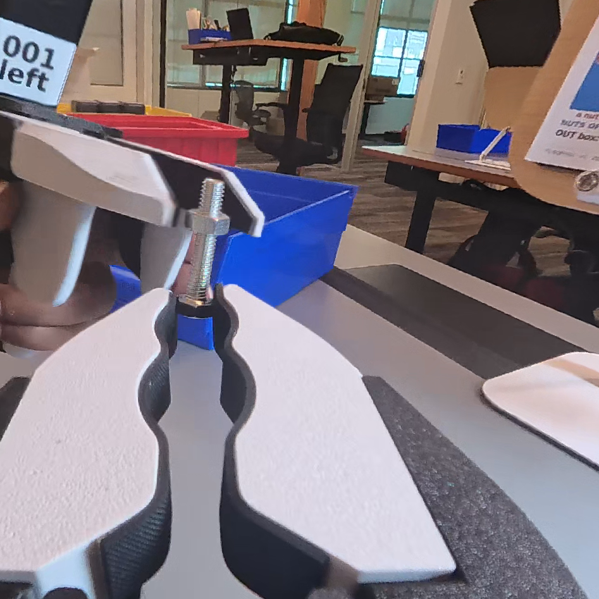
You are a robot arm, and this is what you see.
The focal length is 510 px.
Pick the nearer of the spot at pixel (x=173, y=402) and the spot at pixel (x=477, y=83).
A. the spot at pixel (x=173, y=402) B. the spot at pixel (x=477, y=83)
A

Depth reading at the spot at pixel (x=422, y=176)?
A. 2352 mm B. 3350 mm
A

Roughly how far is the spot at pixel (x=594, y=181) from the spot at pixel (x=351, y=435) in the actual scene?
A. 696 mm B. 330 mm
B

Which one is closer to the lens, the spot at pixel (x=594, y=181) or the spot at pixel (x=43, y=341), in this image?
A. the spot at pixel (x=43, y=341) B. the spot at pixel (x=594, y=181)
A

closest to cam between the spot at pixel (x=413, y=591) and the spot at pixel (x=351, y=435)?
A. the spot at pixel (x=413, y=591) B. the spot at pixel (x=351, y=435)
A

How far are the spot at pixel (x=173, y=402) and the spot at pixel (x=477, y=83) from each other?
A. 5810 mm B. 12638 mm
A

Find the real distance, not the image one, between the spot at pixel (x=43, y=341) and the spot at pixel (x=413, y=591).
A. 298 mm B. 197 mm
B

